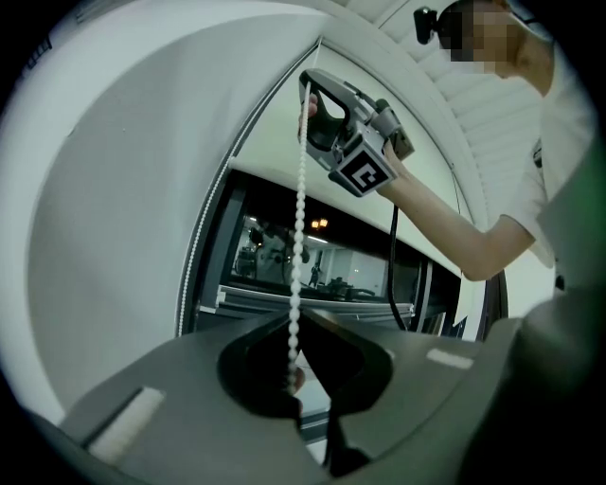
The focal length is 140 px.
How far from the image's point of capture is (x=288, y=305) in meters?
0.31

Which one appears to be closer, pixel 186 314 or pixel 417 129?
pixel 186 314

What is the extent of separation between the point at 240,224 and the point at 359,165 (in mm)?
252

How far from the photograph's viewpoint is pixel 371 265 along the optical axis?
44.2 centimetres

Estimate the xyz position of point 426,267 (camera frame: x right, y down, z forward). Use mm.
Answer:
(555, 116, 516)

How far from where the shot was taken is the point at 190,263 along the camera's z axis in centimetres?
21.4

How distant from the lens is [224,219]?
267 mm

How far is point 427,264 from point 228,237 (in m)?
0.76

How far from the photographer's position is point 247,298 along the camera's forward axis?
28.0 centimetres

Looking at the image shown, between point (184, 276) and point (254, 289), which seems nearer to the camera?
point (184, 276)

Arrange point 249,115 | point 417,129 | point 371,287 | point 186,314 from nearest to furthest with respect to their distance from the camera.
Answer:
1. point 186,314
2. point 249,115
3. point 371,287
4. point 417,129

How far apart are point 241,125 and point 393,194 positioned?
0.36 m

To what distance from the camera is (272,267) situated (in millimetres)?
320

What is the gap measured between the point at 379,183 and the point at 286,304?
0.29m

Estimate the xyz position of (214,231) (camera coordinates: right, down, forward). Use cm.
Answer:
(-17.4, -2.0, 25.5)

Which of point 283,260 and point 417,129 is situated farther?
point 417,129

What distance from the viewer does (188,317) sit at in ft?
0.68

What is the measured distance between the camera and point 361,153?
143mm

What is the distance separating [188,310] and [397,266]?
64.2 centimetres

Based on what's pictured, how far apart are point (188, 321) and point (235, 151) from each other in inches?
14.26

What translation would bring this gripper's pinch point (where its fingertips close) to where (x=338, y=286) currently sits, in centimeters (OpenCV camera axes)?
(9.3, 7.2, 27.3)

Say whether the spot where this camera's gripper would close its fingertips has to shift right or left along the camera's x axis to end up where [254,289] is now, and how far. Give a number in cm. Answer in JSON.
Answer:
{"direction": "left", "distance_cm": 11.5}

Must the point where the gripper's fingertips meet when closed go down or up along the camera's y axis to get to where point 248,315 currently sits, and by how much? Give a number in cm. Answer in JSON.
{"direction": "down", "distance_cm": 10.3}

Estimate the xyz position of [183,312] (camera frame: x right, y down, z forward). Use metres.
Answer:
(-0.220, 0.130, 0.202)

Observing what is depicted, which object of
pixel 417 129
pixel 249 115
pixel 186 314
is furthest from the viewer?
pixel 417 129

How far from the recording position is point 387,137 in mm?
145

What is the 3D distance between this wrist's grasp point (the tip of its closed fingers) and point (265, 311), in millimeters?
221
